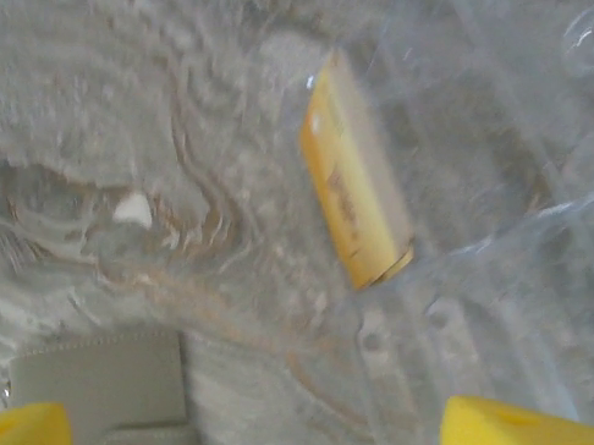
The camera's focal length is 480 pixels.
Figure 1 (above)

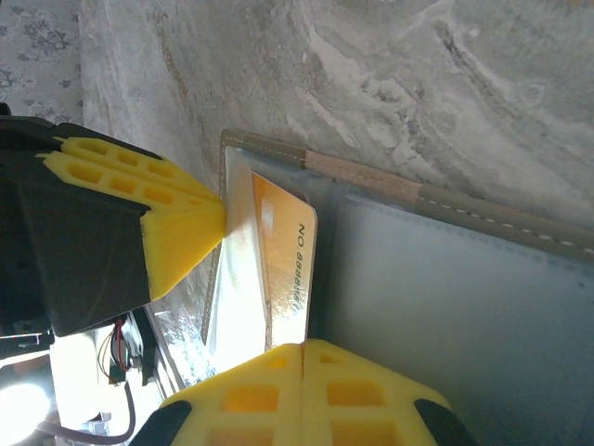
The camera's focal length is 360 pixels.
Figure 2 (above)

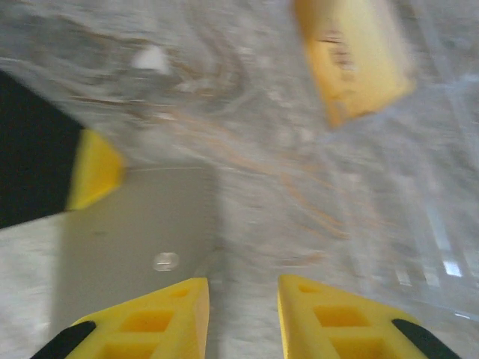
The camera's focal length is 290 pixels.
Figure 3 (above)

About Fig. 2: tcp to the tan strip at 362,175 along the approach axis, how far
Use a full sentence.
The gripper's remaining advance to be level with the tan strip at 362,175 is 23mm.
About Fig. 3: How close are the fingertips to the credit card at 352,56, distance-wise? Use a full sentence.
The gap from the gripper tips to the credit card at 352,56 is around 119mm.
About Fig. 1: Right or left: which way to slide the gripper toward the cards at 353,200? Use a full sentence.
To line up with the cards at 353,200, the gripper must shift right.
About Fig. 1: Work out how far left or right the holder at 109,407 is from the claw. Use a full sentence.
Seen from the wrist camera, the holder at 109,407 is offset from the fingertips by 65mm to the left.
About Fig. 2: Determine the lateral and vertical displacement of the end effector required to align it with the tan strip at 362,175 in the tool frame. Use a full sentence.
To point right at the tan strip at 362,175, I need to shift 16mm to the right and 42mm up.
